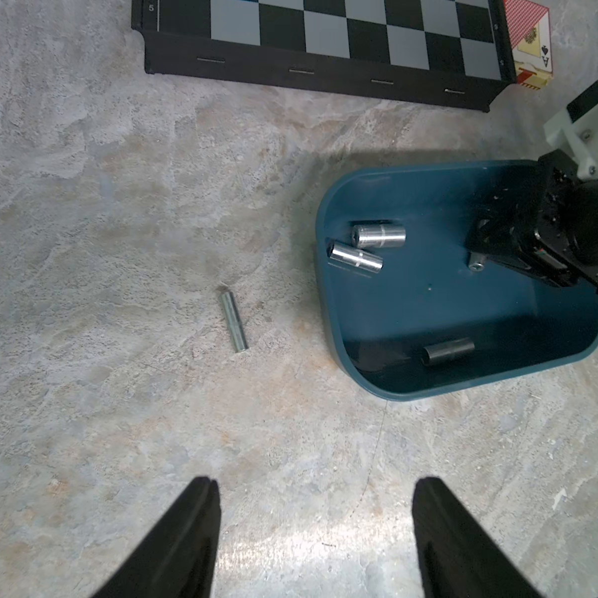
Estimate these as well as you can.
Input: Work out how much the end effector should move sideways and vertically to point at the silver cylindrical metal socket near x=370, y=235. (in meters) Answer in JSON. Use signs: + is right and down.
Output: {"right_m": 0.048, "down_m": -0.003}
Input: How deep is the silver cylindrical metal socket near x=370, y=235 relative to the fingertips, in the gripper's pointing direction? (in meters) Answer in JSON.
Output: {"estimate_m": 0.230}
